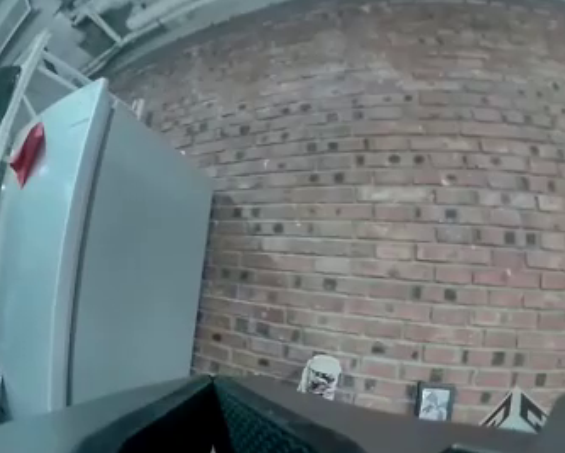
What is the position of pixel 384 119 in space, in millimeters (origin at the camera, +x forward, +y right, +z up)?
(892, 363, 368)

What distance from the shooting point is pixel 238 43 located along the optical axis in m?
1.18

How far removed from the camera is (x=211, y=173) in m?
1.02

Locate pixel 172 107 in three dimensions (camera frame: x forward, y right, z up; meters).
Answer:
(1.191, -0.535, 0.632)

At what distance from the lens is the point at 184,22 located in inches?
53.62

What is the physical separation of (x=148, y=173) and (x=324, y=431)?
653 mm

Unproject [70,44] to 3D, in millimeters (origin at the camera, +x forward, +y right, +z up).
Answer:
(1176, -1322, 1319)

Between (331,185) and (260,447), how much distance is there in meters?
0.86

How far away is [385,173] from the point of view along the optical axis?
84.9 centimetres

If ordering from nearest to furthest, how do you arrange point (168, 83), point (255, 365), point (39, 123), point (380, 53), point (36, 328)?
1. point (36, 328)
2. point (39, 123)
3. point (255, 365)
4. point (380, 53)
5. point (168, 83)

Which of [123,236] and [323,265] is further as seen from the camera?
[323,265]

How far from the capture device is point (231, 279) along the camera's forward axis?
894mm

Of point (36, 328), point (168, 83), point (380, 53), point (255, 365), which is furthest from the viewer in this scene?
point (168, 83)

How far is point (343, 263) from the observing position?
816mm

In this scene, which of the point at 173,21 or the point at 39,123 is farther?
the point at 173,21

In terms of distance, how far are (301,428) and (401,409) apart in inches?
33.33

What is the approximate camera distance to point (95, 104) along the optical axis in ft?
1.34

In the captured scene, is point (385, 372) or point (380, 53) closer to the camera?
point (385, 372)

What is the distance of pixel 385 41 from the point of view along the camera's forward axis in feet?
3.15

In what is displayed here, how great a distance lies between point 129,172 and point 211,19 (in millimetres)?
1366

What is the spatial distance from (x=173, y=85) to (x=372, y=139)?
104.8 centimetres

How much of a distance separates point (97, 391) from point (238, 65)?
4.518 feet

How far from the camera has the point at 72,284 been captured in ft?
1.19
